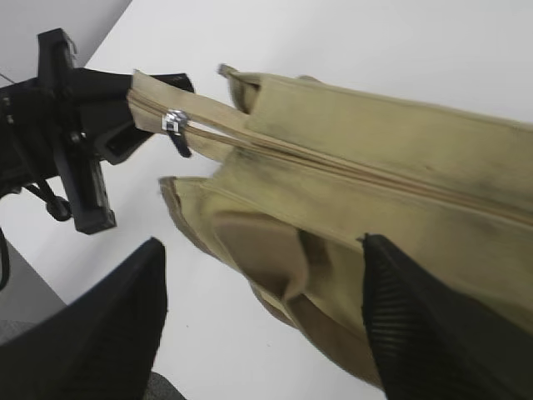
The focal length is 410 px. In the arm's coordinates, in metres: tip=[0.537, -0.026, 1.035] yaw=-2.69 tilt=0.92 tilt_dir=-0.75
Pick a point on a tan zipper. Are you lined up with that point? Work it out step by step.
Tan zipper: pixel (293, 153)
Where the gripper would land if it went straight down: (392, 329)
Offset right in the image ≈ -0.013 m
Offset up in the image ≈ 0.075 m
Image right, in the arm's axes = (cos(yaw), sin(yaw)) = (cos(-2.69), sin(-2.69)) = (-0.900, -0.436)
Image up, in the arm's axes = (-sin(yaw), cos(yaw)) = (0.436, -0.900)
Move = offset right × image right + offset up × image up = -0.013 × (-0.900, -0.436) + 0.075 × (0.436, -0.900) = (0.044, -0.062) m
New position = tip + move = (0.537, -0.026) + (0.044, -0.062) = (0.581, -0.088) m
Length of the move = √(0.044² + (-0.062)²) = 0.076 m
Lined up (within 0.02 m)? 0.076 ≥ 0.02, so no
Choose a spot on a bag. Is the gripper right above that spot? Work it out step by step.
Bag: pixel (326, 166)
Where the gripper would land if it went straight down: (392, 329)
Offset right in the image ≈ 0.005 m (measured in the arm's xy plane; from this camera angle, the point appears left of the landing spot)
Offset up in the image ≈ 0.064 m
Image right, in the arm's axes = (cos(yaw), sin(yaw)) = (cos(-2.69), sin(-2.69)) = (-0.900, -0.436)
Image up, in the arm's axes = (-sin(yaw), cos(yaw)) = (0.436, -0.900)
Move = offset right × image right + offset up × image up = 0.005 × (-0.900, -0.436) + 0.064 × (0.436, -0.900) = (0.023, -0.060) m
New position = tip + move = (0.537, -0.026) + (0.023, -0.060) = (0.560, -0.086) m
Length of the move = √(0.023² + (-0.060)²) = 0.064 m
Lined up (within 0.02 m)? 0.064 ≥ 0.02, so no
